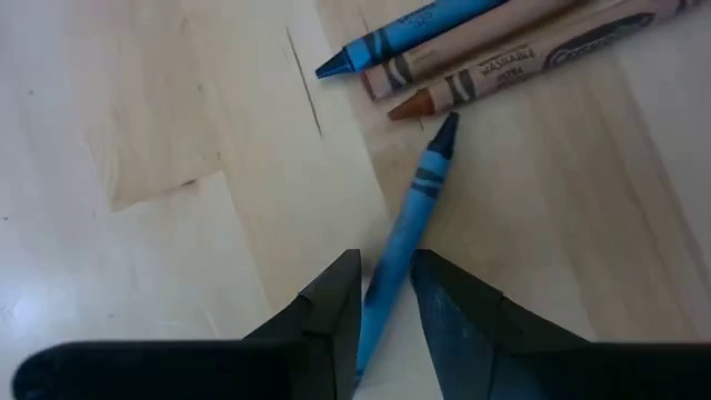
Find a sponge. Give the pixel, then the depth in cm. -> I don't see any sponge in this image.
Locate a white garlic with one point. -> I can't spot any white garlic.
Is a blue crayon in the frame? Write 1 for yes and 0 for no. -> 1
